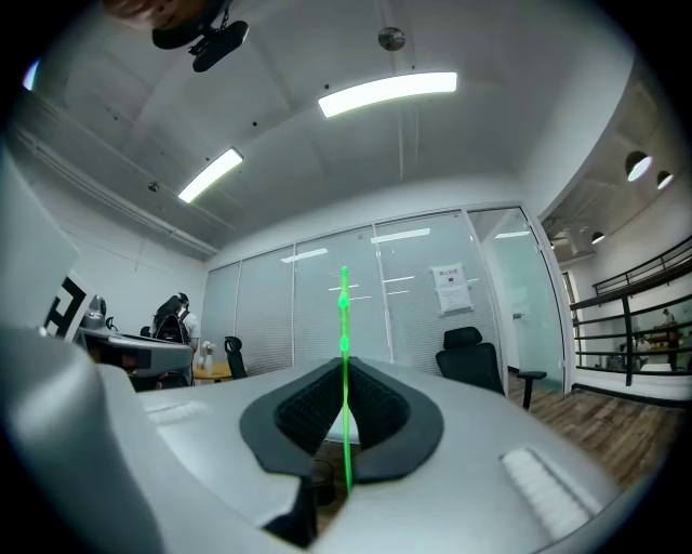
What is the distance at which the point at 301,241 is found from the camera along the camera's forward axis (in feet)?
7.519

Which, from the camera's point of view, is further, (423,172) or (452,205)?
(423,172)

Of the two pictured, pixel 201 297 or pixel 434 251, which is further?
pixel 201 297

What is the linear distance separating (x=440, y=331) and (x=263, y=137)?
3.478 m

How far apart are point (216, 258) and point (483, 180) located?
496.5 cm

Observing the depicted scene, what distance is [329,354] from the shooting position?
171.6 cm

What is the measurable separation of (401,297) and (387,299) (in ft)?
0.494

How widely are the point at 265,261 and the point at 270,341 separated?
122.3 centimetres

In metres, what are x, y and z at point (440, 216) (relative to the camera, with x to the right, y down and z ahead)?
(1.173, -0.736, 1.791)

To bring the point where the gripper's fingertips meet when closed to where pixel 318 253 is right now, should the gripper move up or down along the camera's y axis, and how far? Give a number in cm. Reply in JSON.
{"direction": "up", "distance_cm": 35.9}

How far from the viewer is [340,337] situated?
1742mm

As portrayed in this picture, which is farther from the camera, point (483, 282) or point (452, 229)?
point (452, 229)

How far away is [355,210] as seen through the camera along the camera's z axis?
2.176 meters

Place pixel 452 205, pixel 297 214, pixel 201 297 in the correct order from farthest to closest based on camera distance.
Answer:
pixel 201 297, pixel 297 214, pixel 452 205

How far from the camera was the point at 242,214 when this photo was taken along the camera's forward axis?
3043 millimetres

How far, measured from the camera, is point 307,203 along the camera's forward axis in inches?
97.99

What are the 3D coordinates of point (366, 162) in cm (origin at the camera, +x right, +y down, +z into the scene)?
(33.7, -187.1, 236.7)

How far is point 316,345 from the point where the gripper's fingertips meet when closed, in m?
1.872

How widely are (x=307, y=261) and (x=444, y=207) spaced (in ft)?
6.328

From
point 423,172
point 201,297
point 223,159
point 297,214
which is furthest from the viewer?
point 201,297

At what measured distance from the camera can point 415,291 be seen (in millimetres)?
1644

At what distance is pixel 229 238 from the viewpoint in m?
2.971

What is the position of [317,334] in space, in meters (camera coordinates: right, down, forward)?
(-0.326, 0.676, 1.824)

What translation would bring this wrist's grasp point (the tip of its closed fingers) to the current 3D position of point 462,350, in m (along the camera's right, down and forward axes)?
(1.055, 0.606, 1.111)

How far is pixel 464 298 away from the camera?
4.797ft

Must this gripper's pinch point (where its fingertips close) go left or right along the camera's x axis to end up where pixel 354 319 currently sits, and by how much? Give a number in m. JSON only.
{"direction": "right", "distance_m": 0.101}

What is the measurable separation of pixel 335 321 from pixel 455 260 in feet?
4.942
